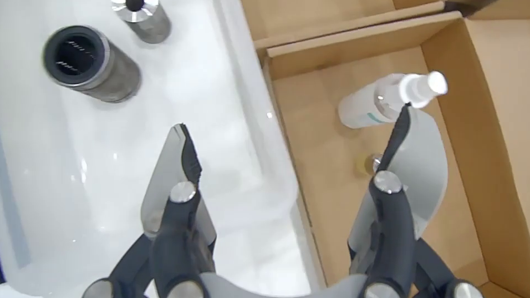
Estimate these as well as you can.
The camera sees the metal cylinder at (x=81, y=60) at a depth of 23.1 centimetres.
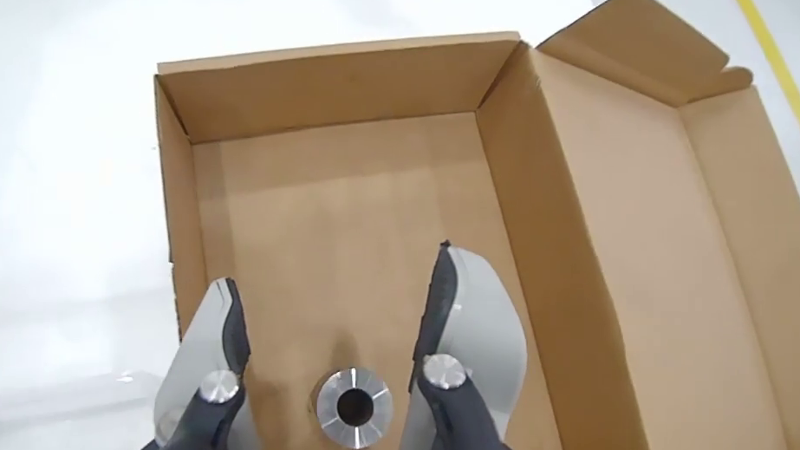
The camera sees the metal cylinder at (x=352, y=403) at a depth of 23.1 centimetres.
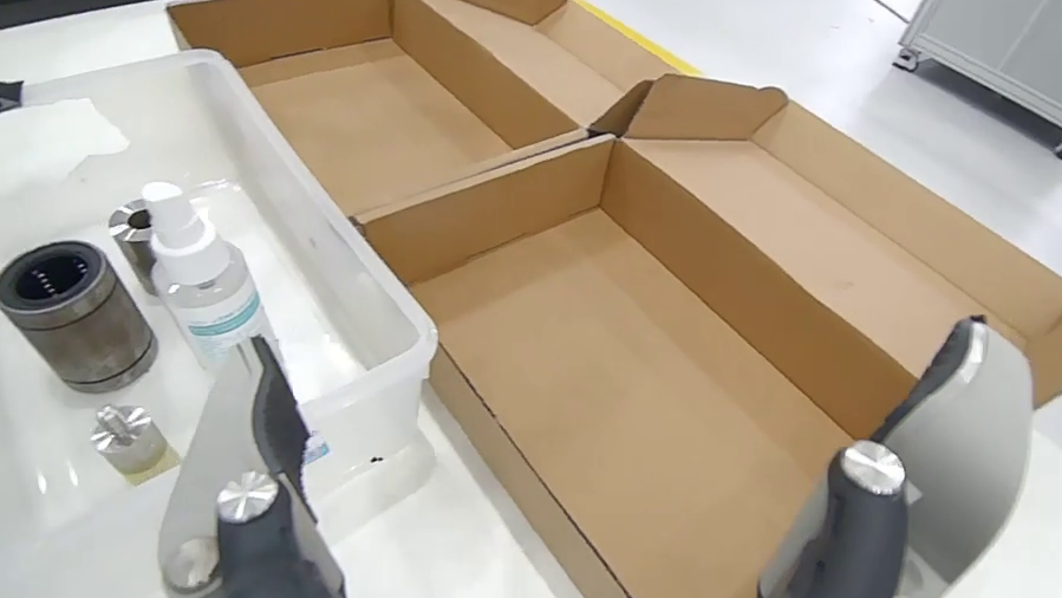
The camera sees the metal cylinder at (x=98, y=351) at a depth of 29.1 centimetres.
